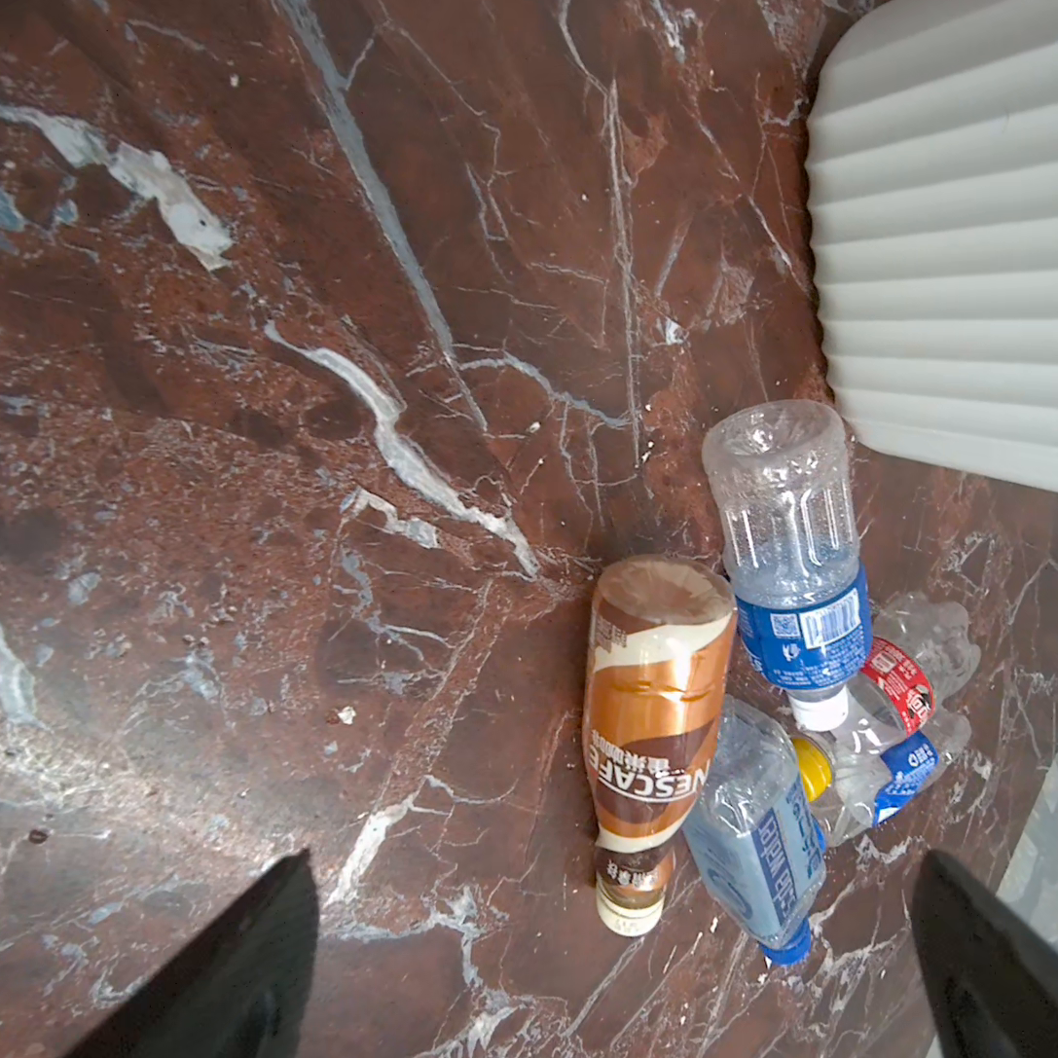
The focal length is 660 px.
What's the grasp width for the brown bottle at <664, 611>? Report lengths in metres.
0.05
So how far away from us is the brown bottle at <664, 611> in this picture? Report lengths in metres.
0.25
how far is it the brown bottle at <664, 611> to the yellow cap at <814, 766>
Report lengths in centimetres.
17
